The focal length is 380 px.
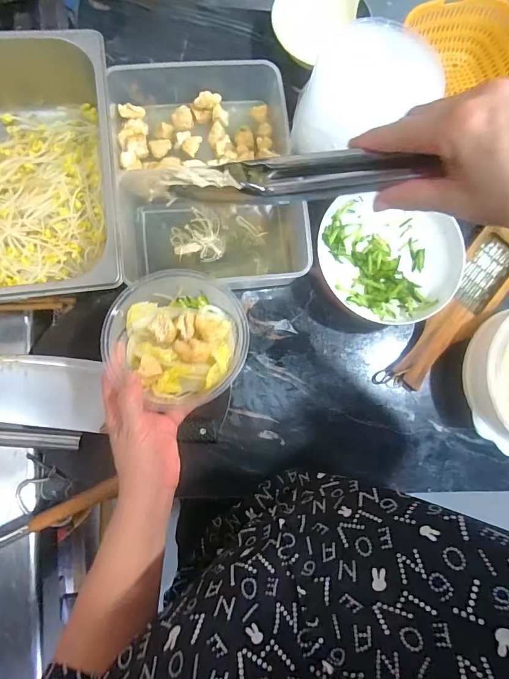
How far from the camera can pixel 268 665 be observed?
0.722 feet

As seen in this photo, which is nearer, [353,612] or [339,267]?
[353,612]

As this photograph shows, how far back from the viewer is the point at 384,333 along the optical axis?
1.795 ft

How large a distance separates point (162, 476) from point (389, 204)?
11.75 inches

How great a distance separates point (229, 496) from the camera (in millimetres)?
495

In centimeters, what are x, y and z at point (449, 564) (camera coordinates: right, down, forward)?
(11.6, 13.4, 22.8)

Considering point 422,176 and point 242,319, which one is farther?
point 242,319

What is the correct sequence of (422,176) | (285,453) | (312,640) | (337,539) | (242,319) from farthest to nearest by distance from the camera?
(285,453), (242,319), (337,539), (422,176), (312,640)

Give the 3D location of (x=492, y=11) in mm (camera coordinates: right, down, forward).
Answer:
(332, -456, 533)

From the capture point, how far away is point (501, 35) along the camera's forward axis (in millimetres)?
546

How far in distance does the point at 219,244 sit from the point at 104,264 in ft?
0.595

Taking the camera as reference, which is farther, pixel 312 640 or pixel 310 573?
pixel 310 573

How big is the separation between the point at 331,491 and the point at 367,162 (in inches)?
10.24

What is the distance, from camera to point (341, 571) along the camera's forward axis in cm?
26.0

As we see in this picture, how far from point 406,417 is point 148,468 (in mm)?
362

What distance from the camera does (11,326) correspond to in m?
0.507

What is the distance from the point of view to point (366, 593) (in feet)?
0.791

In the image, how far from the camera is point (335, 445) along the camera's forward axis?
0.524 m

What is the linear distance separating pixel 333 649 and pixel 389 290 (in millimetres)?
434

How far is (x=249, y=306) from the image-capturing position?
536mm

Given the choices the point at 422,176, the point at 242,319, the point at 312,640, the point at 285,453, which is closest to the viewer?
the point at 312,640

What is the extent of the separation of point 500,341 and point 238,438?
35.5 centimetres

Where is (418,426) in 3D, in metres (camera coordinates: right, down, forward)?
(0.229, 0.121, 0.534)
